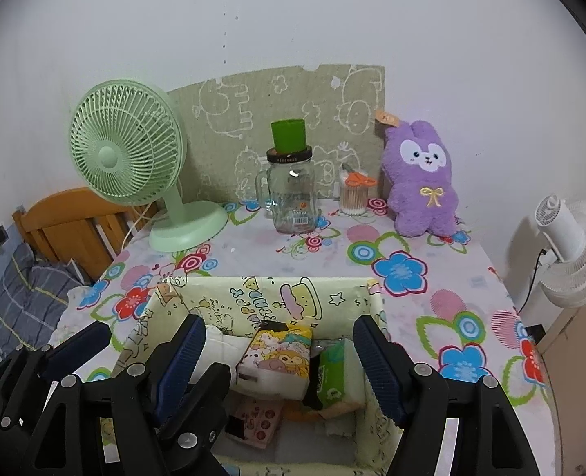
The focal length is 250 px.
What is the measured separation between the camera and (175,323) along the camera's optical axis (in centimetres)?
21.6

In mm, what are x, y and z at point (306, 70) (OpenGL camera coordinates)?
(29, 318, -399)

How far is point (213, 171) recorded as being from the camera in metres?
0.537

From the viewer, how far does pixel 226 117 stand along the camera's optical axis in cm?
46.5

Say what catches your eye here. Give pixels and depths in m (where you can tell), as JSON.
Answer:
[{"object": "cream cartoon-print box", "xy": [273, 287], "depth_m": 0.205}, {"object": "white fan", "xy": [567, 252]}, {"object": "pink pack", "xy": [256, 419], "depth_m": 0.173}, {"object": "cartoon tissue pack", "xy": [277, 358], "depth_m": 0.164}, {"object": "purple plush rabbit", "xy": [424, 186], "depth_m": 0.371}, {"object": "green tissue pack", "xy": [334, 374], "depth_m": 0.156}]

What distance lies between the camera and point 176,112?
291 mm

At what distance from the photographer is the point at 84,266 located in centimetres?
73.7

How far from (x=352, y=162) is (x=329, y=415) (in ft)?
1.505

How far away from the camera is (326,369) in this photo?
166mm

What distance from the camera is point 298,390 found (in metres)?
0.150

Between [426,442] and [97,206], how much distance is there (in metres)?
0.818

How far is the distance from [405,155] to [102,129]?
1.562 feet

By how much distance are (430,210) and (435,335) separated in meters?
0.212

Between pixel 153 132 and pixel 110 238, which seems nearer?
pixel 153 132

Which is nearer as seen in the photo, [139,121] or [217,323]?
[217,323]

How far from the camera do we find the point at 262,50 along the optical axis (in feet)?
1.246

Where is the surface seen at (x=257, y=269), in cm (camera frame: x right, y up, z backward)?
(-5.3, -4.7, -36.9)

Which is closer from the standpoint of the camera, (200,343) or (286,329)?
(200,343)
